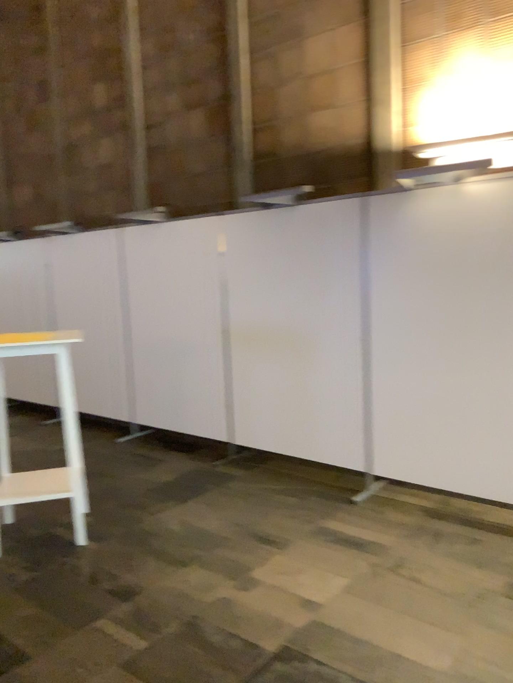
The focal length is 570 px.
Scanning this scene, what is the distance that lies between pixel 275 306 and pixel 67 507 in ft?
6.43

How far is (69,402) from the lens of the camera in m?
3.13

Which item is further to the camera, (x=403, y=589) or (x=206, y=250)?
(x=206, y=250)

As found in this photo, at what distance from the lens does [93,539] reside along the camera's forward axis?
10.6 ft

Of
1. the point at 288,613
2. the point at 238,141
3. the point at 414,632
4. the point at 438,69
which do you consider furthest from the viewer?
the point at 238,141

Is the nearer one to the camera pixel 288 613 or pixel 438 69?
pixel 288 613

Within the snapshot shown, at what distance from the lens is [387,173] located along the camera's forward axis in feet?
12.0

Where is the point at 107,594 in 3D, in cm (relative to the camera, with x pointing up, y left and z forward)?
(-121, 71, 268)

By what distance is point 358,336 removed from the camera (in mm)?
3695

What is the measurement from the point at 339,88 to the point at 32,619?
357cm

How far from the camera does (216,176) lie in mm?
4621

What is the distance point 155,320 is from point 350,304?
1.92 meters

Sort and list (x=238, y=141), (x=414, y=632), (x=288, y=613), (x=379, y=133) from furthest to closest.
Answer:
(x=238, y=141) > (x=379, y=133) > (x=288, y=613) > (x=414, y=632)

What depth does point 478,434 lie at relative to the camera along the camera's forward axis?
3.27 meters

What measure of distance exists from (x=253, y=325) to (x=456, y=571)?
7.13ft

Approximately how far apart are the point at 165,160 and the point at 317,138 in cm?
157

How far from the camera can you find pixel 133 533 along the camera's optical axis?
10.8ft

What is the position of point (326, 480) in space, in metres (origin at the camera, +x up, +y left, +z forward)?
(-0.99, -0.48, 3.98)

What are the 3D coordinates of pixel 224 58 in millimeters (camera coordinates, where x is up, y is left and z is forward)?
(2197, 259, 4426)

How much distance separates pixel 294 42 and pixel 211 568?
349 centimetres

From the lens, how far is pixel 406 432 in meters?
3.56

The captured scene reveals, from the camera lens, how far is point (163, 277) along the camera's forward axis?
188 inches

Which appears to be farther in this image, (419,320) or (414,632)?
(419,320)
